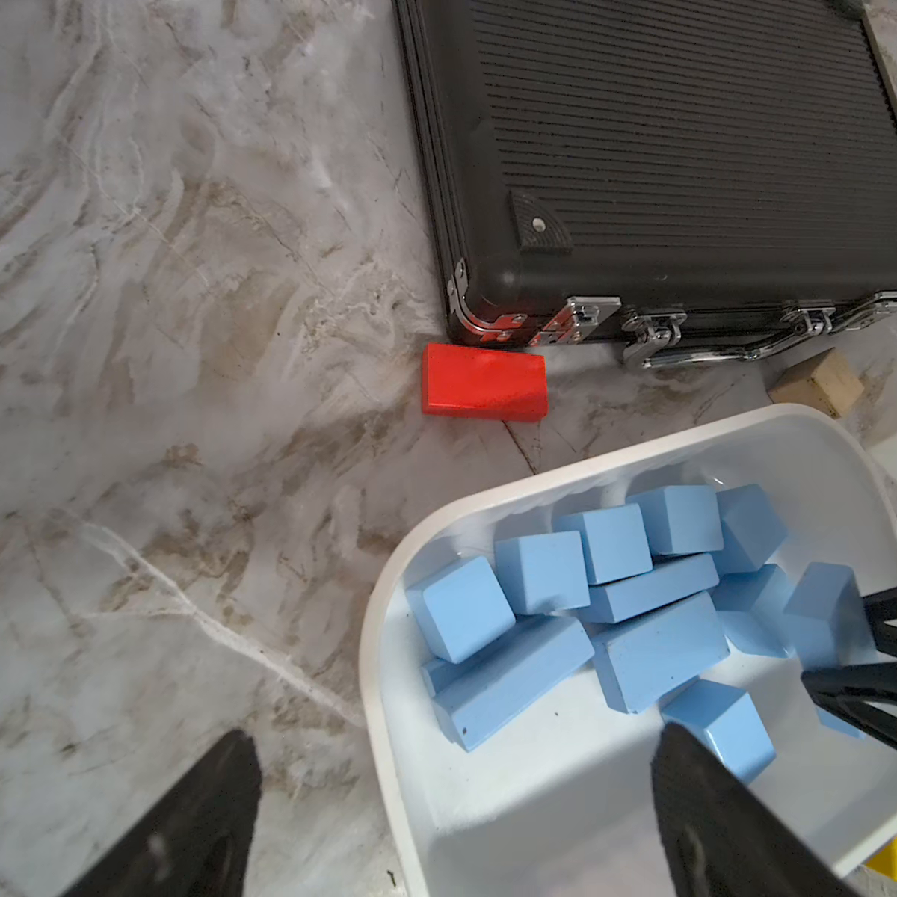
Projected onto the approach axis, the distance from the fingertips to the light-blue block located at (x=457, y=599) comes to 3.5 inches.
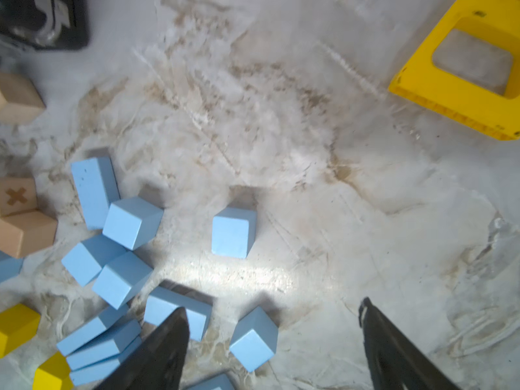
Projected onto the approach axis, the distance from the fingertips to the blue block located at (x=93, y=174) comes to 4.7 inches.
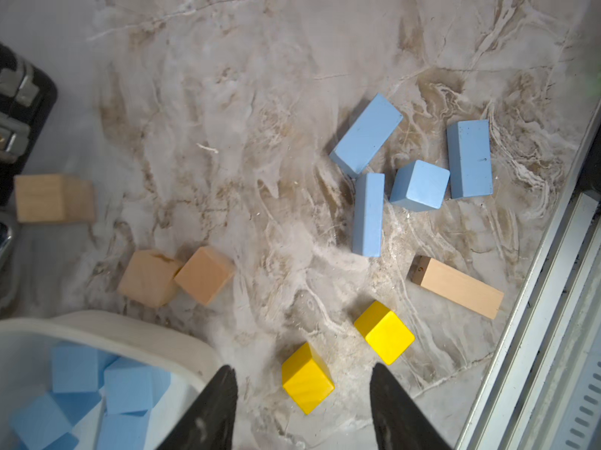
Projected onto the approach axis, the distance from the fingertips to the cube located at (x=307, y=381) comes to 2.3 inches.
